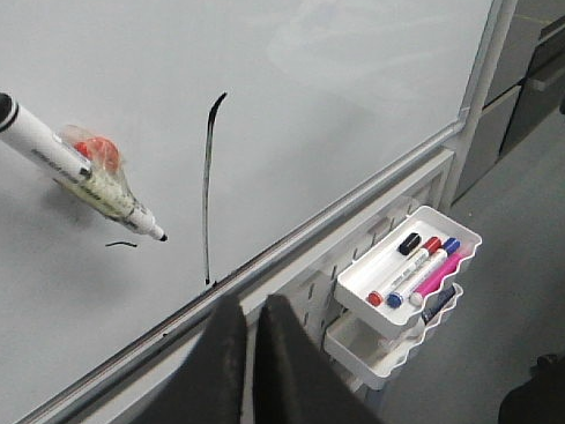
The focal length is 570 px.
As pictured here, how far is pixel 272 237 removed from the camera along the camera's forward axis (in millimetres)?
455

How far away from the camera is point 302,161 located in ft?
1.429

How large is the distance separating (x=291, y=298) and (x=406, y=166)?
0.187 metres

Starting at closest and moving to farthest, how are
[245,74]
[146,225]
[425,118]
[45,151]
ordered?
[45,151] < [146,225] < [245,74] < [425,118]

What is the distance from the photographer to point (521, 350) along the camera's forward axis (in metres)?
1.481

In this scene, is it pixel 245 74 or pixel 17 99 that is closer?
pixel 17 99

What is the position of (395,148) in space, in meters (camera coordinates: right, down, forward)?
(0.113, -0.064, 0.573)

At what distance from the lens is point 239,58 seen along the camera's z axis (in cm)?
32.3

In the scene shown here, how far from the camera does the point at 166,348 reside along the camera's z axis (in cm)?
41.1

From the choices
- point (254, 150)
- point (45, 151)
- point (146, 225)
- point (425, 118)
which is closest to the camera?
point (45, 151)

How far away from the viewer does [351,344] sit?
2.232 feet

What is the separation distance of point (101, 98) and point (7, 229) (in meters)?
0.073

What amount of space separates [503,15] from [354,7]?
276 mm

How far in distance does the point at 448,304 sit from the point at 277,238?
1.060 feet

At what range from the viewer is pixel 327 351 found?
2.256 feet

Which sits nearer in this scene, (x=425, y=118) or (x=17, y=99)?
(x=17, y=99)

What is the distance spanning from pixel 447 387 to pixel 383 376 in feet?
2.642

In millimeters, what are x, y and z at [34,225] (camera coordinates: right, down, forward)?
(-117, 7, 265)

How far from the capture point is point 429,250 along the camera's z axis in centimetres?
69.8

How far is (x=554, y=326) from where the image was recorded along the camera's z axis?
1.558 metres

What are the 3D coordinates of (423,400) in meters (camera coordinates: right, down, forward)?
(0.314, 0.420, 1.337)

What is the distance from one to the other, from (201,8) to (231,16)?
24mm

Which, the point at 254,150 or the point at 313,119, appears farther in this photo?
the point at 313,119
